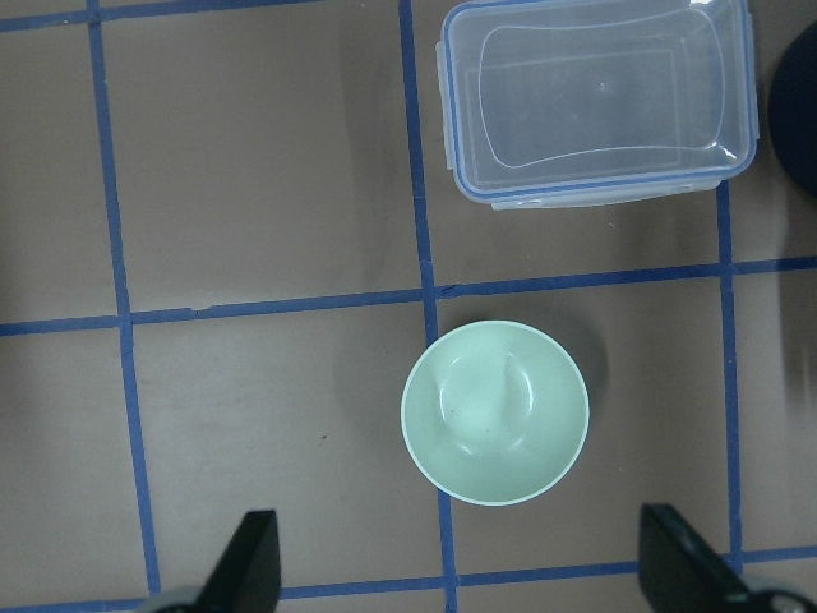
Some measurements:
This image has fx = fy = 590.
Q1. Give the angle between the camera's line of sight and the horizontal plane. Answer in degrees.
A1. 85

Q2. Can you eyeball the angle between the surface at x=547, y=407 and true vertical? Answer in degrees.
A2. 33

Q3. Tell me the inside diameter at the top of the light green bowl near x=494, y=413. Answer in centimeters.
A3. 12.6

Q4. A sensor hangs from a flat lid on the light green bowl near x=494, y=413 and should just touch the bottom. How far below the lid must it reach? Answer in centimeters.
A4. 4.9

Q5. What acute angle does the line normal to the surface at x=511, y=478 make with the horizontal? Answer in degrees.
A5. 24

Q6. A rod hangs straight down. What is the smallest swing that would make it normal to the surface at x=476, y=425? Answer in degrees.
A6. 5

